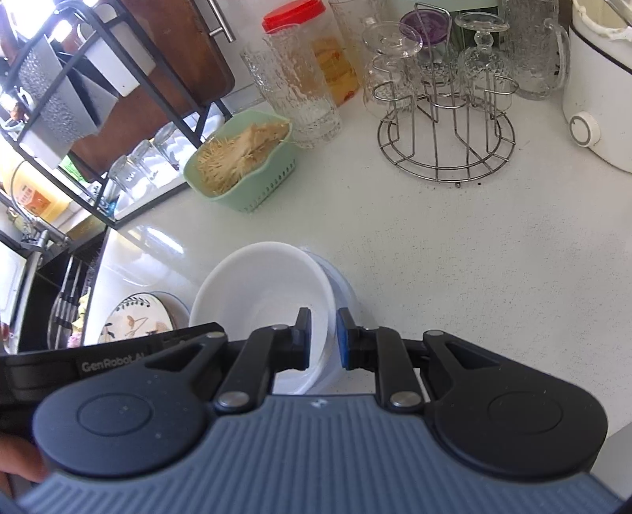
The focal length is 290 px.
Need depth of the point at [412, 157] from the camera. Give it in mm. -> 312 mm
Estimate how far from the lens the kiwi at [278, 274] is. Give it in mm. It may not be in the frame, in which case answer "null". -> null
